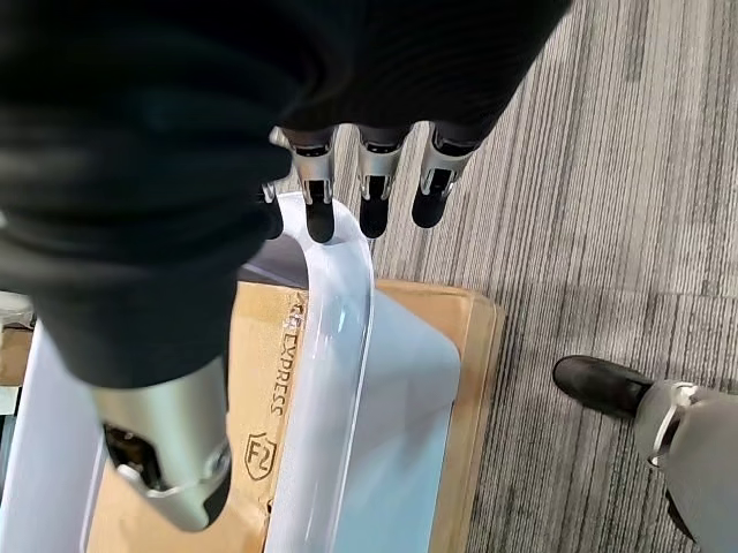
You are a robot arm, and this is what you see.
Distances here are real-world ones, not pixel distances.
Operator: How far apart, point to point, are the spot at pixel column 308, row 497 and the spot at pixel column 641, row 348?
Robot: Around 0.540 metres, point to point.
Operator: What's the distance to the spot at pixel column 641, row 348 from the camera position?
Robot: 0.496 metres, roughly.
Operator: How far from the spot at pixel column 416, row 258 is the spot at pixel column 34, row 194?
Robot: That's roughly 0.618 metres.
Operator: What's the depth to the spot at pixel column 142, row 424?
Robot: I'd say 0.061 metres.
